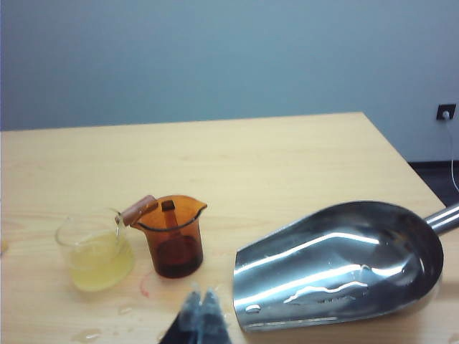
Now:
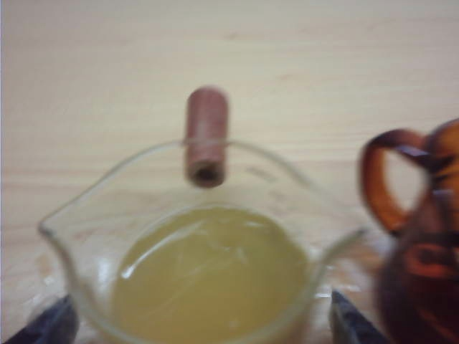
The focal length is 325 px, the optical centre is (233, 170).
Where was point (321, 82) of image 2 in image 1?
[210, 181]
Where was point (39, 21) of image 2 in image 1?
[98, 144]
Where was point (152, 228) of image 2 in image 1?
[103, 232]
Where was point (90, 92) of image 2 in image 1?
[105, 182]
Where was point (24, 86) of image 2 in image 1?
[79, 178]
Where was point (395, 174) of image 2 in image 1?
[206, 220]
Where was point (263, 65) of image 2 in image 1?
[190, 171]
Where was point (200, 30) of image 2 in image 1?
[173, 151]
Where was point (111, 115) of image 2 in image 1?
[109, 192]
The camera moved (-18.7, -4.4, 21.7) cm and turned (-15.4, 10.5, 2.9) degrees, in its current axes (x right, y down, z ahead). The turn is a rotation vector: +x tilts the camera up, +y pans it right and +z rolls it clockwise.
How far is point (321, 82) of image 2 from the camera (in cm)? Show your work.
In image 1: (210, 181)
Lens distortion: small
Without the rotation = (210, 181) rotated by (15.4, -10.5, -2.9) degrees = (145, 94)
Shift in x = 145 − 321 = -176 px
Pixels from centre = 145 − 233 = -88 px
Depth = (focal length × move right − pixels from centre × move ahead) / shift = (325 × (-18.7) − (-88) × 21.7) / (-176) = (-6077.5 − (-1909.6)) / (-176) = -4167.9 / (-176) = 23.7 cm
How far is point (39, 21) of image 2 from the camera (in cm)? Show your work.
In image 1: (98, 144)
Lens distortion: small
Without the rotation = (98, 144) rotated by (15.4, -10.5, -2.9) degrees = (6, 54)
Shift in x = 6 − 39 = -33 px
Pixels from centre = 6 − 233 = -227 px
Depth = (focal length × move right − pixels from centre × move ahead) / shift = (325 × (-18.7) − (-227) × 21.7) / (-33) = (-6077.5 − (-4925.9)) / (-33) = -1151.6 / (-33) = 34.9 cm
